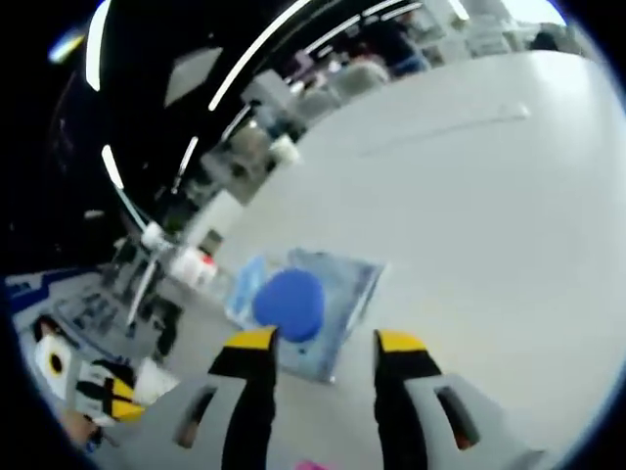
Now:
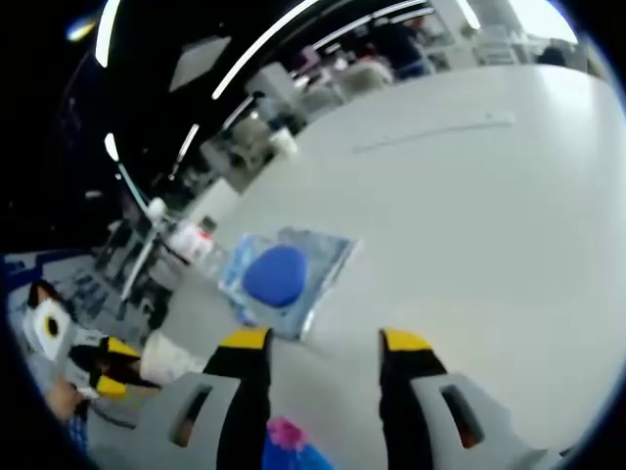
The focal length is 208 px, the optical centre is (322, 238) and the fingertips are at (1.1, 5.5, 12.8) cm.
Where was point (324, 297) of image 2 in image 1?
[350, 337]
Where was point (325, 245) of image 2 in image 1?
[344, 270]
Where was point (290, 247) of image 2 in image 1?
[304, 271]
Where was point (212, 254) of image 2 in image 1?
[217, 279]
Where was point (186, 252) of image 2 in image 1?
[188, 279]
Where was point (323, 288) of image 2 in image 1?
[348, 327]
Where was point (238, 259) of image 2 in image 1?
[246, 284]
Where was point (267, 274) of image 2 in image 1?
[279, 302]
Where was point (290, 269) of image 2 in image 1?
[304, 297]
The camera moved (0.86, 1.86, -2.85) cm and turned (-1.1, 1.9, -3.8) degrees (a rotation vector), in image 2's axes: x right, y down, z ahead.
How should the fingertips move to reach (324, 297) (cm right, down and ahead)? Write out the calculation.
Match in image 1: (350, 337)
Lens distortion: too large to triangulate
Depth ≈ 18.0 cm
Right of the camera = (x - centre x) * depth / focal length = (324 - 322) * 18.0 / 208 = 0.2 cm
Down from the camera = (y - centre y) * depth / focal length = (297 - 238) * 18.0 / 208 = 5.1 cm
Offset = (right, down, depth) - fingertips = (0.2, 5.1, 18.0) - (1.1, 5.5, 12.8) = (-0.9, -0.4, 5.2) cm
Between the fingers? no
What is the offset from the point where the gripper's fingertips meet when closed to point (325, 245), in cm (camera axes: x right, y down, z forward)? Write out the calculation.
Match in image 1: (344, 270)
Lens distortion: small
Corrected for the turn = (344, 270) rotated by (1.1, -1.9, 3.8) degrees = (335, 267)
Parallax in y = 267 - 245 = 22 px
Pixels from centre = 267 - 238 = 29 px
Depth = (focal length * move down - pixels from centre * move ahead) / parallax = (208 * 1.86 - 29 * (-2.85)) / 22 = (386.88 - (-82.65)) / 22 = 469.53 / 22 = 21.3 cm
Right of the camera = (x - centre x) * depth / focal length = (325 - 322) * 21.3 / 208 = 0.3 cm
Down from the camera = (y - centre y) * depth / focal length = (245 - 238) * 21.3 / 208 = 0.7 cm
Offset = (right, down, depth) - fingertips = (0.3, 0.7, 21.3) - (1.1, 5.5, 12.8) = (-0.8, -4.8, 8.5) cm
Between the fingers? no
